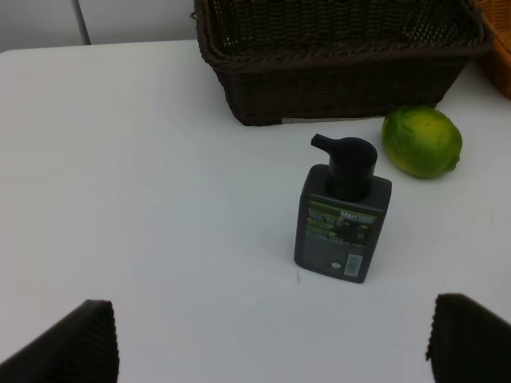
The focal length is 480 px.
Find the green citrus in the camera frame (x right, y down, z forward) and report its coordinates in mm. [154, -50, 460]
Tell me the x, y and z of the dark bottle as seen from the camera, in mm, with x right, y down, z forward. [61, 5, 347]
